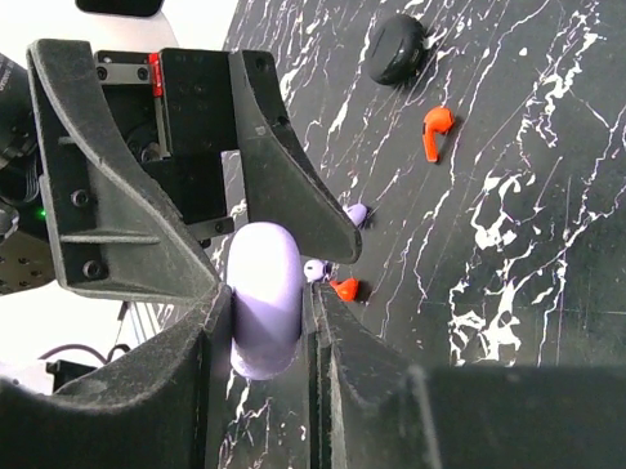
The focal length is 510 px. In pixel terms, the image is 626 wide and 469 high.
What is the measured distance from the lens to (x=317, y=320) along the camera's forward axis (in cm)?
11.1

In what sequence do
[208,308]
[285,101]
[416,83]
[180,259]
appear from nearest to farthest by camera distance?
1. [208,308]
2. [180,259]
3. [416,83]
4. [285,101]

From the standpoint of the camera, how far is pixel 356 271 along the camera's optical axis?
357mm

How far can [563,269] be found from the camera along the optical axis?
233 mm

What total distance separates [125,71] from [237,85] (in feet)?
0.180

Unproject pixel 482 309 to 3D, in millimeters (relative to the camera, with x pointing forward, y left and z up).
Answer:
(264, -87, -39)

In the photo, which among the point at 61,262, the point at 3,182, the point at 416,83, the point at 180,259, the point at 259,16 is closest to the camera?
the point at 180,259

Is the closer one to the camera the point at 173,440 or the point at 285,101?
the point at 173,440

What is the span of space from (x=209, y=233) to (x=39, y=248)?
113 mm

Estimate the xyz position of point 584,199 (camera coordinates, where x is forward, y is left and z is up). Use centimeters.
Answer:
(23.2, -12.3, 1.6)

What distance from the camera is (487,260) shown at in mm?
268

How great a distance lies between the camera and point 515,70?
28.0 centimetres

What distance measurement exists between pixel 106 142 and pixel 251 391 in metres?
0.309

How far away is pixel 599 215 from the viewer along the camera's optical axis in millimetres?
224

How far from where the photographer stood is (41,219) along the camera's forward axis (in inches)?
11.21

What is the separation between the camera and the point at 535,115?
263 mm

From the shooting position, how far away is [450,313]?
281 mm

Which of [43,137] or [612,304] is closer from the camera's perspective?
[43,137]

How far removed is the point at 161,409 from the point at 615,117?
23.8cm

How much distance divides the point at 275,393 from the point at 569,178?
274mm

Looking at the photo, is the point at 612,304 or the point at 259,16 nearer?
the point at 612,304

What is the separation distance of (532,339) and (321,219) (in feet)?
0.371

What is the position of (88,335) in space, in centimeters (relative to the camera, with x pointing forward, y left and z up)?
(84.8, 38.3, -17.2)
